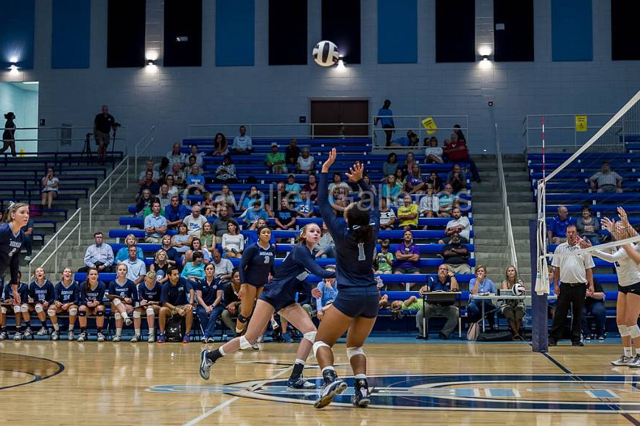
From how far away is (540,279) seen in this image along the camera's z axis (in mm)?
12394

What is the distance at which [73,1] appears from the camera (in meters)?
26.4

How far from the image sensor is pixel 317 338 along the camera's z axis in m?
7.33

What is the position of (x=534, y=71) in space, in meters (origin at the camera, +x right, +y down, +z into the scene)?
(6.37, -4.20, 24.69)

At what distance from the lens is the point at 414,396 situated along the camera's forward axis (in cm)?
808

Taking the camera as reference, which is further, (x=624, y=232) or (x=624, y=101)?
(x=624, y=101)

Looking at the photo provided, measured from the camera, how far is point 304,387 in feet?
28.1

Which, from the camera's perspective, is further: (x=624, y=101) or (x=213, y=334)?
(x=624, y=101)

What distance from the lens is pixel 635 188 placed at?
744 inches

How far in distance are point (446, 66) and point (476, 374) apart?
16538 mm

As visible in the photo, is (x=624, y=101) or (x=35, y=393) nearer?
(x=35, y=393)

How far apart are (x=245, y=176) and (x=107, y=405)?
1521cm

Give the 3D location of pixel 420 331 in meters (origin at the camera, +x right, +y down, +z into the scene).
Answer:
(1.92, 2.25, 15.90)

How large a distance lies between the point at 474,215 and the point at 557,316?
21.1 ft

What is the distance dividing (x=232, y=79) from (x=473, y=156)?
7.71 m

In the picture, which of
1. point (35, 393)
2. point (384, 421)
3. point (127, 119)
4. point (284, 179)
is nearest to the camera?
point (384, 421)

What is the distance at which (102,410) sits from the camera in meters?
7.06

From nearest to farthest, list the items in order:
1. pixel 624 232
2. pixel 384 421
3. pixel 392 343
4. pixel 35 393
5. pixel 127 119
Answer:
pixel 384 421
pixel 35 393
pixel 624 232
pixel 392 343
pixel 127 119

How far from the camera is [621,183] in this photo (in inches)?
739

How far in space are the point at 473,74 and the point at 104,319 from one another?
44.8 feet

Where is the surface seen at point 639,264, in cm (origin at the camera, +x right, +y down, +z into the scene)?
(303, 49, 789)

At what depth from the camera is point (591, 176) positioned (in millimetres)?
19415

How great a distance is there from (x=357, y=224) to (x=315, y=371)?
373 centimetres
